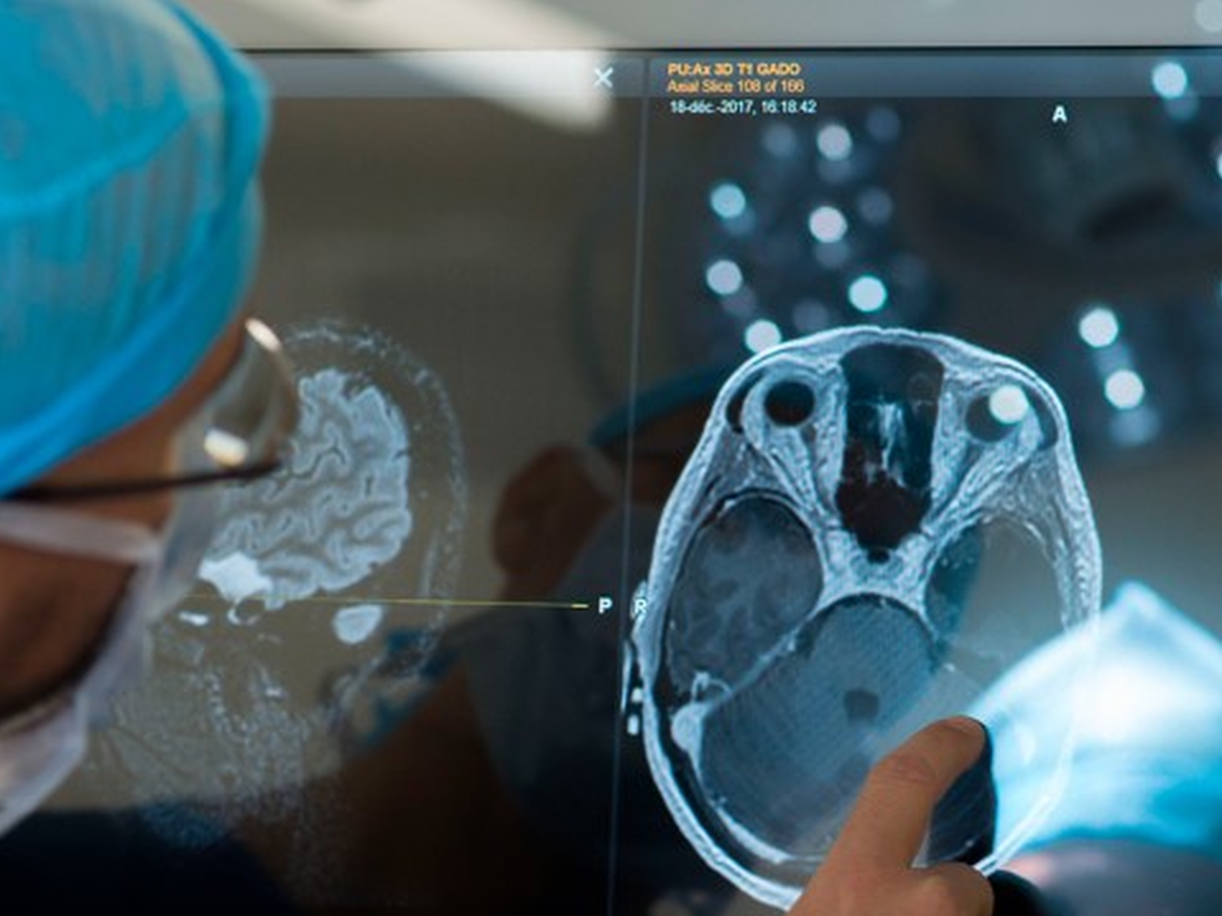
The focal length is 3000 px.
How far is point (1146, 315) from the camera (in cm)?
119.5
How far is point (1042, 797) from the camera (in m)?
1.187
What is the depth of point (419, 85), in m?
1.249
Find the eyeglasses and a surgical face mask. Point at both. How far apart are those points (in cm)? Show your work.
Eyeglasses: pixel (218, 429), depth: about 103.1 cm
Surgical face mask: pixel (39, 728), depth: about 102.2 cm
Difference in the image plane: about 11.8 cm
Depth difference = 103.1 - 102.2 = 0.9 cm
Straight-line distance = sqrt(difference in the image plane^2 + depth difference^2) = sqrt(11.8^2 + 0.9^2) = 11.8 cm
